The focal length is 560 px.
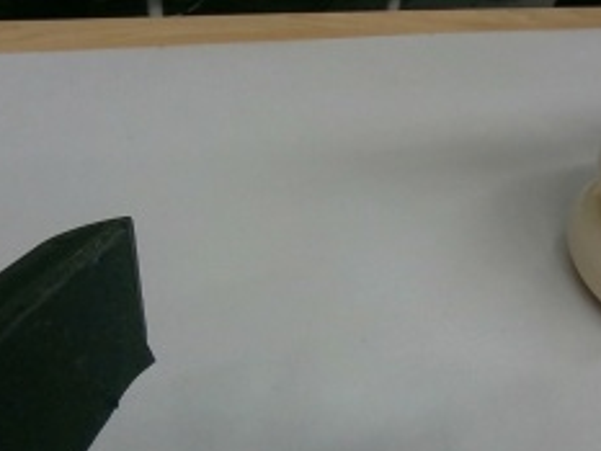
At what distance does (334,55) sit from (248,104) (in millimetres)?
91

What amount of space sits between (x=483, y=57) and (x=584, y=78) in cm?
7.5

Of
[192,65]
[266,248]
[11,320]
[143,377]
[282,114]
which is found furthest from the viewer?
[192,65]

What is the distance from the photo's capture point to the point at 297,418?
17.4cm

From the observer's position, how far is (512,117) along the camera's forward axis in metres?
0.332

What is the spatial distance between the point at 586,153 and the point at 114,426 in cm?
27.8

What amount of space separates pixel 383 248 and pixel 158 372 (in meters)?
0.101

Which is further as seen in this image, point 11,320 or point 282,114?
point 282,114

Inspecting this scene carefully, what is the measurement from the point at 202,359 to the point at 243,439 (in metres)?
0.032

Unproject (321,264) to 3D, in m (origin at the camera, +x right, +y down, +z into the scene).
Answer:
(0.009, 0.015, 0.226)

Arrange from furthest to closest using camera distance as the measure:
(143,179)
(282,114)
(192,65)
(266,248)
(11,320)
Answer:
(192,65), (282,114), (143,179), (266,248), (11,320)

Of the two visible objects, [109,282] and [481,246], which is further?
[481,246]

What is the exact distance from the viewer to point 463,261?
0.233 meters

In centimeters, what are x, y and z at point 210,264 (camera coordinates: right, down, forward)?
(-3.4, 1.5, 22.2)

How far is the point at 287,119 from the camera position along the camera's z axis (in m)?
0.308

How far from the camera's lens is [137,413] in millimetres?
174

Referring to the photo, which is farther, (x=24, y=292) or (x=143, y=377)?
(x=143, y=377)

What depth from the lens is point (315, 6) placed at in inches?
83.33

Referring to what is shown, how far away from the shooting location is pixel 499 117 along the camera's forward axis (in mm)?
330

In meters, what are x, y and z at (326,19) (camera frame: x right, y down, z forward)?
(0.023, -0.176, 0.477)

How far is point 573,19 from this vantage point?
54.8cm

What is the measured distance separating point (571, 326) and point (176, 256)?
0.513ft

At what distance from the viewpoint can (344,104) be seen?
32.7 centimetres
